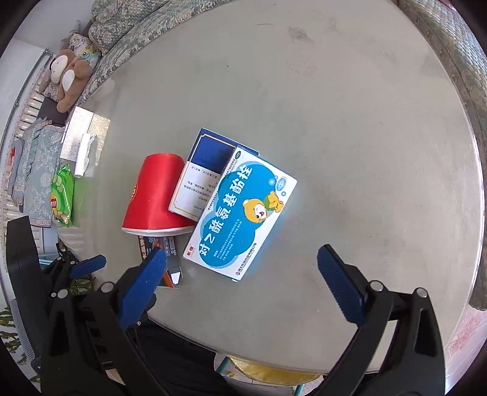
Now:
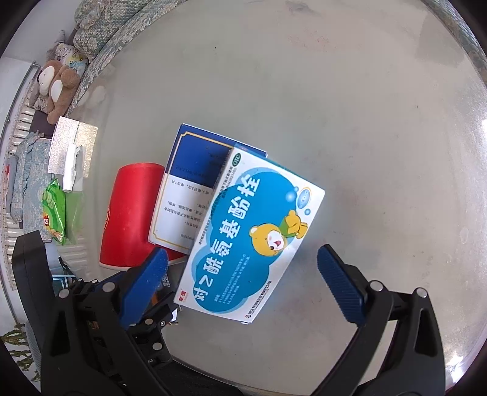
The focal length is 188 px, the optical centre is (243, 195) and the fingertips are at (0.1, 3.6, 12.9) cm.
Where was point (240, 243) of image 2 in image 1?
[236, 211]
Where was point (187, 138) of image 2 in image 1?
[205, 138]
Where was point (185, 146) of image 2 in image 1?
[203, 144]
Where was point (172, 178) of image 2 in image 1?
[192, 165]
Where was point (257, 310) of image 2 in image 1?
[245, 268]
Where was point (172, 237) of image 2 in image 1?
[187, 207]
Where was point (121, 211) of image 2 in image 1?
[147, 187]
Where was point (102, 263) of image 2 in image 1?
[125, 228]
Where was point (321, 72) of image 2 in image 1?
[307, 94]
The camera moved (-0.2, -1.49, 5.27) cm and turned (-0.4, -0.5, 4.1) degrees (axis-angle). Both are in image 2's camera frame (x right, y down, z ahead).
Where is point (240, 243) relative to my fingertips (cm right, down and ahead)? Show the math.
In image 1: (236, 211)
Lens distortion: small
With the camera's turn undone = (236, 211) rotated by (0.4, 0.5, -4.1) degrees = (239, 210)
Parallax in y = 210 - 243 = -33 px
Pixels from centre = 210 - 195 = 15 px
Depth = (focal length × move down - pixels from centre × move ahead) / parallax = (188 × (-1.49) - 15 × 5.27) / (-33) = (-280.12 - 79.05) / (-33) = -359.17 / (-33) = 10.9 cm
Right of the camera = (x - centre x) × depth / focal length = (240 - 243) × 10.9 / 188 = -0.2 cm
Down from the camera = (y - centre y) × depth / focal length = (243 - 195) × 10.9 / 188 = 2.8 cm
From the fingertips = (right, down, depth) - fingertips = (-0.2, 2.8, 10.9) - (0.1, 3.6, 12.9) = (-0.3, -0.8, -2.0) cm
Is that point where the fingertips would close? maybe
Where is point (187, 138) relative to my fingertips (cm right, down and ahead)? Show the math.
In image 1: (205, 138)
Lens distortion: small
With the camera's turn undone = (205, 138) rotated by (0.4, 0.5, -4.1) degrees = (203, 139)
Parallax in x = 203 - 187 = 16 px
Pixels from centre = 203 - 243 = -40 px
Depth = (focal length × move right - pixels from centre × move ahead) / parallax = (188 × (-0.2) - (-40) × 5.27) / 16 = (-37.6 - (-210.8)) / 16 = 173.2 / 16 = 10.8 cm
Right of the camera ≈ -3.4 cm
Down from the camera ≈ -3.5 cm
From the fingertips = (right, down, depth) - fingertips = (-3.4, -3.5, 10.8) - (0.1, 3.6, 12.9) = (-3.5, -7.1, -2.1) cm
Is that point where the fingertips would close? no
